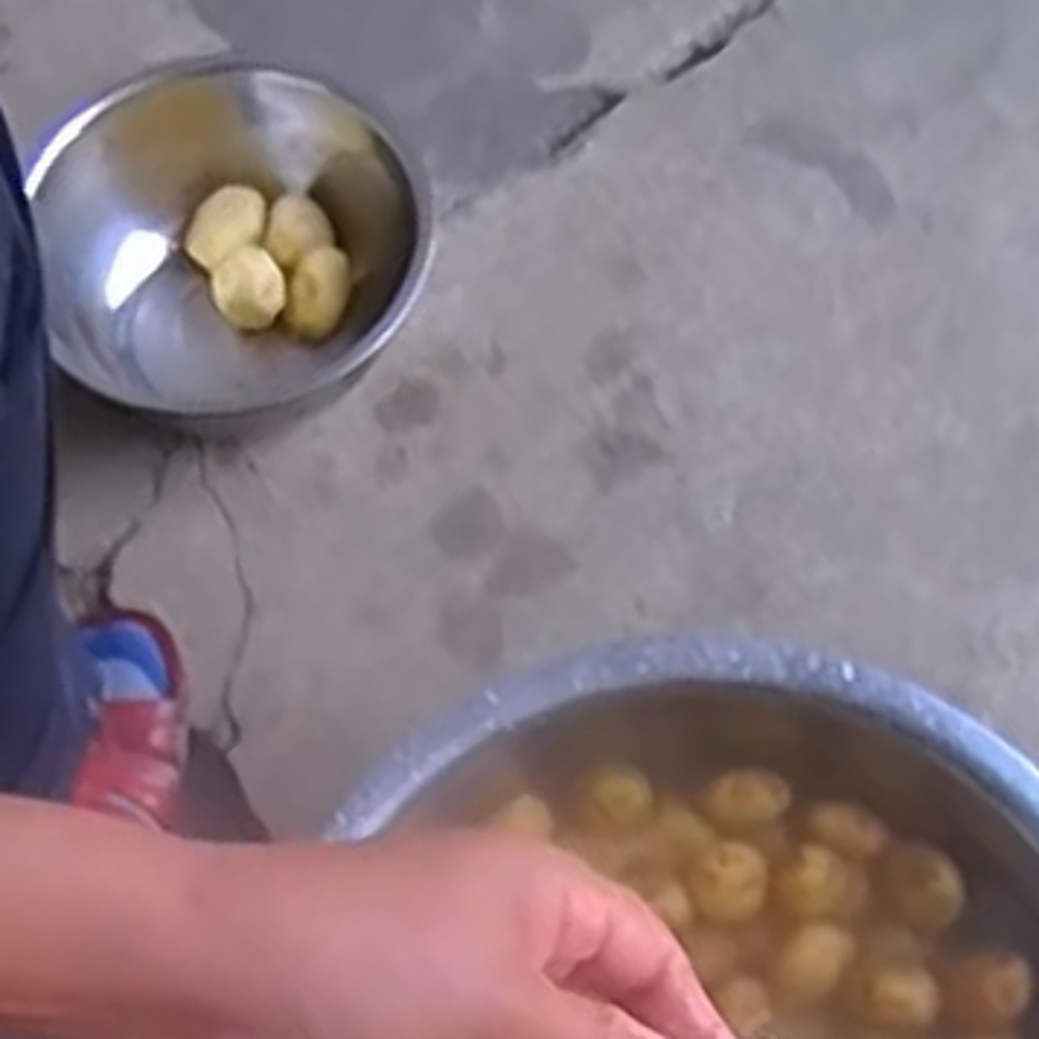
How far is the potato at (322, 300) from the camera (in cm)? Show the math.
Opposite edges: (325, 245), (311, 342)
Physical span: about 4.7 cm
Span in pixels = sqrt((325 - 311)^2 + (342 - 245)^2) = 98 px
Focal length: about 1640 px
Distance = focal length * physical span / span in pixels = 1640 * 4.7 / 98 = 78.7 cm
